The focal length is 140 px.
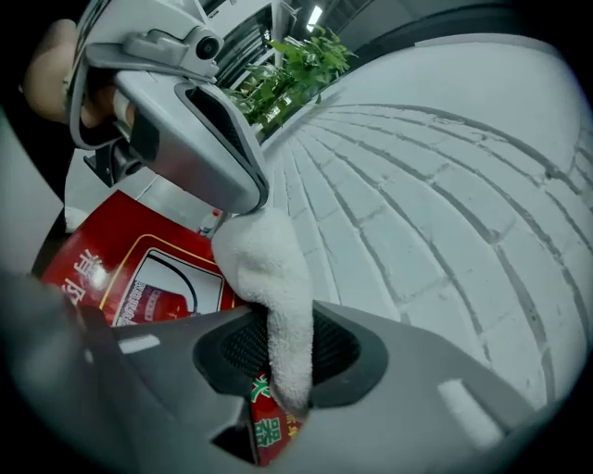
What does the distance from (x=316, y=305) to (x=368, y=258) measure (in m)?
0.11

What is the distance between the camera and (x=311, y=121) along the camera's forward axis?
797 mm

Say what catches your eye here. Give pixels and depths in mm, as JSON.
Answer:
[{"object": "white cloth", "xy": [273, 287], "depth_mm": 77}]

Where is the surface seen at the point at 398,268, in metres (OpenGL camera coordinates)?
(0.119, -0.045, -0.135)

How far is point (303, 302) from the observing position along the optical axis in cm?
7.9

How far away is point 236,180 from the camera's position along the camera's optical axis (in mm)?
60

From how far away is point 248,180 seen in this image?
66mm

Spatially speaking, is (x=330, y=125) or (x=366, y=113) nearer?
(x=366, y=113)

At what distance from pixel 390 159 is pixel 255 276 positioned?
293mm

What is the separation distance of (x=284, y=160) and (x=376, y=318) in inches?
28.92

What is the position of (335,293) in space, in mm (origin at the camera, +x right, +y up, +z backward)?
(55, -85, -174)

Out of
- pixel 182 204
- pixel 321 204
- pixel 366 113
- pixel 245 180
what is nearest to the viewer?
pixel 245 180

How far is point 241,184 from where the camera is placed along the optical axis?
6.2 cm

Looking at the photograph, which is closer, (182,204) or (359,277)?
(359,277)

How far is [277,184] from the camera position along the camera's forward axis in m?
0.54

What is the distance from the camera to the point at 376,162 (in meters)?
0.24

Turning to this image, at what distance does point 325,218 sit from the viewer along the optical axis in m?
0.26

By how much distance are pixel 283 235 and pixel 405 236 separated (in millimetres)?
154
